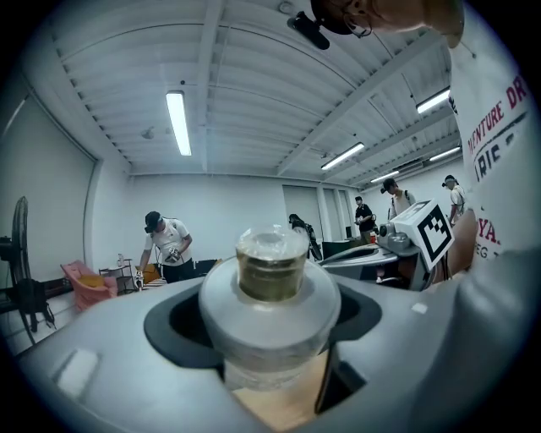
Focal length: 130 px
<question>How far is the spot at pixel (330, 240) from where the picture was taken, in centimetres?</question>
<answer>I'd estimate 438.1 cm.</answer>
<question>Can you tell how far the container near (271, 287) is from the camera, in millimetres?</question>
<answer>Roughly 66 mm.</answer>
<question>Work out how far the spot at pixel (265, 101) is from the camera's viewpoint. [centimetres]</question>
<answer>148.0 cm.</answer>
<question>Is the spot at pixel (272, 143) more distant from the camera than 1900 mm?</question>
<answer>yes</answer>
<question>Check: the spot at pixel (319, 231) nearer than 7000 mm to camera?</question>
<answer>yes</answer>
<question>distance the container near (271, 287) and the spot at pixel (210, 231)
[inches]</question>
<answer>Looks like 123.3 in.</answer>
